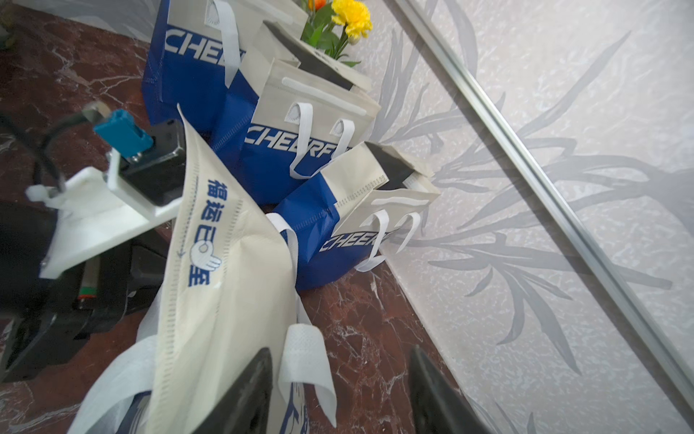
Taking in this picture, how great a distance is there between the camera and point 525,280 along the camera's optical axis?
547mm

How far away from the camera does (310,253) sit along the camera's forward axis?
13.74 inches

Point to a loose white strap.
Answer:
(303, 361)

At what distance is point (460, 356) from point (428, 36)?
741mm

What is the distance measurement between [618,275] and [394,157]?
46.1 centimetres

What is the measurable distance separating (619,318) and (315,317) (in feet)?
1.922

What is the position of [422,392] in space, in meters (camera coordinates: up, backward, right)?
(-0.052, -0.078, 0.027)

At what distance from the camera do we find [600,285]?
47.6 centimetres

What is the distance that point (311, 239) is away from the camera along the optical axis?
0.360 metres

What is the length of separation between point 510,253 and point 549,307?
13.0 cm

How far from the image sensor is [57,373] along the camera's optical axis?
24.1 centimetres

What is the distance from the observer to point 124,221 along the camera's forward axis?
0.131 meters

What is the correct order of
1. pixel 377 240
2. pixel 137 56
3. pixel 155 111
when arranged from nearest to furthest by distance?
1. pixel 377 240
2. pixel 155 111
3. pixel 137 56

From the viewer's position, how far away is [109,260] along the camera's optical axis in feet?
0.474

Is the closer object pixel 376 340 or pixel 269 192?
pixel 269 192

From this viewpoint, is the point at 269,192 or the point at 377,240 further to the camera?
the point at 269,192

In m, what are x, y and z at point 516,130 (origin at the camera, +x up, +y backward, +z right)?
(0.170, -0.503, 0.367)

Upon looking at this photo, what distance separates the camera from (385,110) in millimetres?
655
